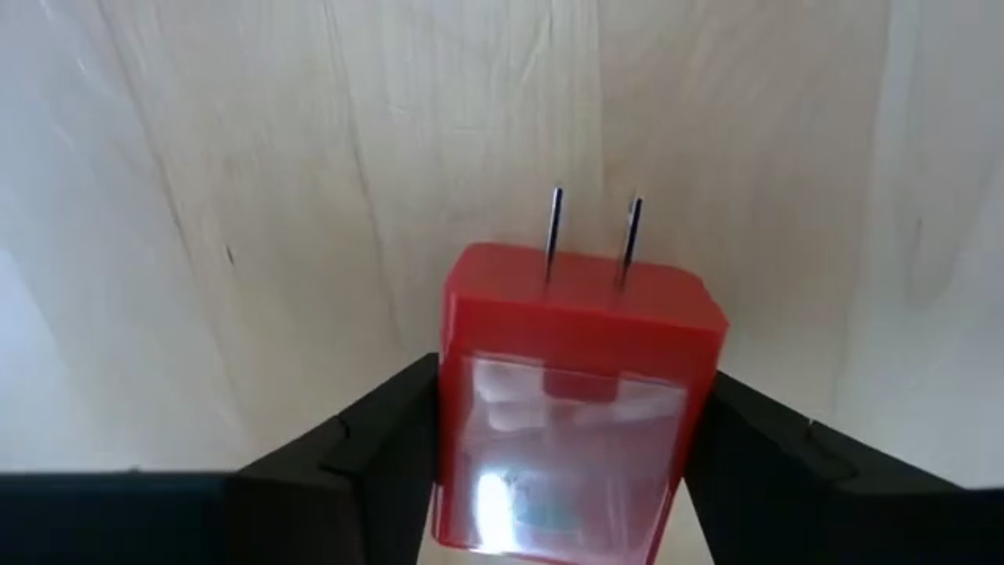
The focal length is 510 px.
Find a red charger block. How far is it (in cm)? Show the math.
Position in the image: (581, 353)
Edge pixels: (440, 392), (694, 425)
Apparent size = √((694 − 440)² + (425 − 392)²) = 256 px
Actual size ≈ 4.3 cm
Depth = focal length × actual size / apparent size = 510 × 4.3 / 256 = 8.6 cm
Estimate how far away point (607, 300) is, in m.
0.084
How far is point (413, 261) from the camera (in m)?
0.108
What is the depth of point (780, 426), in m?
0.072
